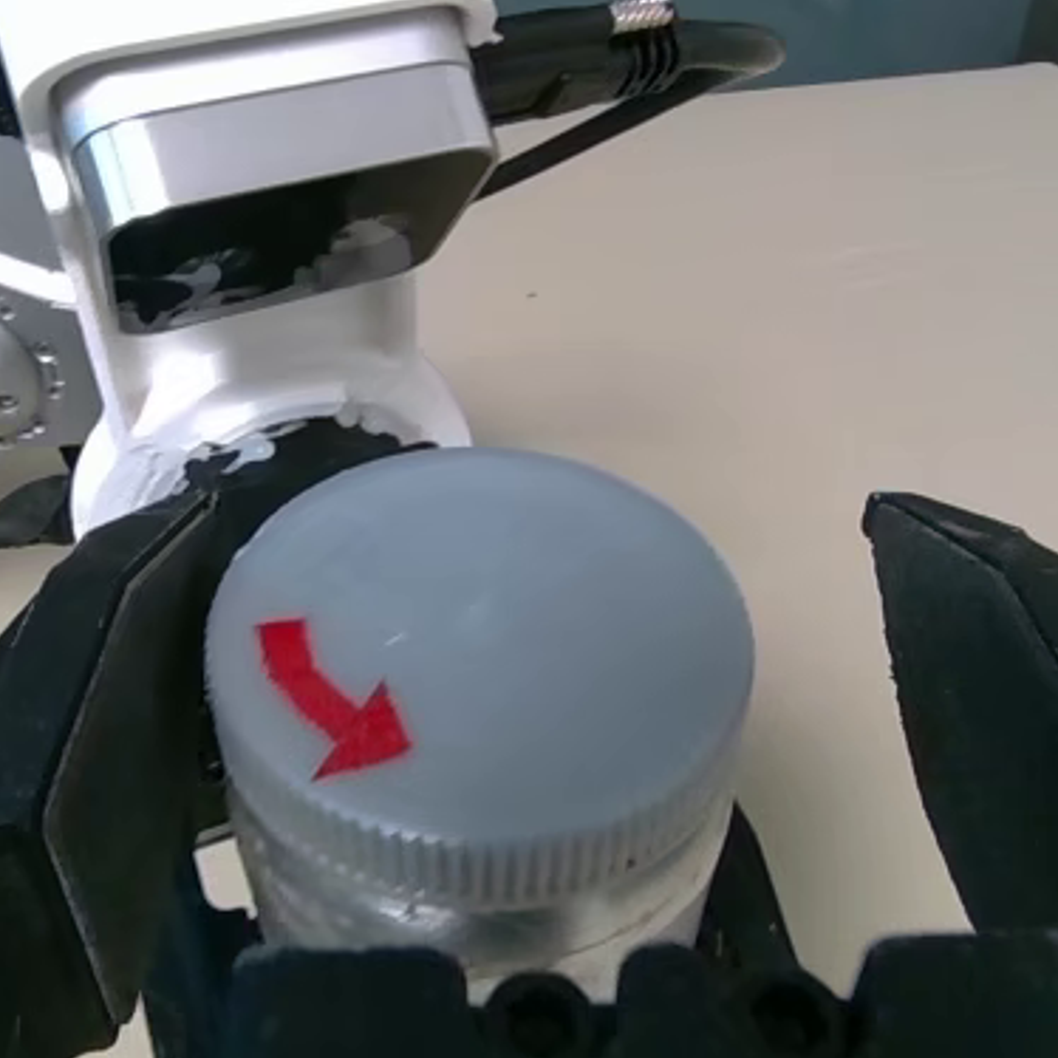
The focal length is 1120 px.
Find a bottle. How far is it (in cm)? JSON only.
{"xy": [411, 838], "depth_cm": 8.8}
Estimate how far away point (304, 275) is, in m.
0.141
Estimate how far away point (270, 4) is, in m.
0.121
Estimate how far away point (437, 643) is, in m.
0.103
